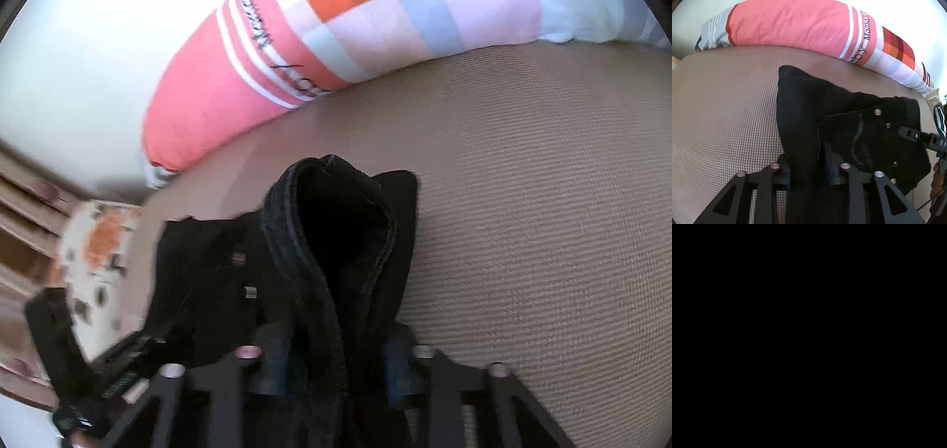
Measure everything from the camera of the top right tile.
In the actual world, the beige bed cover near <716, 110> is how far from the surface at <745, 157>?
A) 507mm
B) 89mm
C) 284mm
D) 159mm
B
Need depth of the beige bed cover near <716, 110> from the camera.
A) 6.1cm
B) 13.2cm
B
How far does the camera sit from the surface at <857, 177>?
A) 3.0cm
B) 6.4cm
B
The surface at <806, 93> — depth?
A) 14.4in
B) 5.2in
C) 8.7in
B
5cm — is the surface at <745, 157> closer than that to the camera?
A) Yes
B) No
B
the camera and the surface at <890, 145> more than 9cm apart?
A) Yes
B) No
A
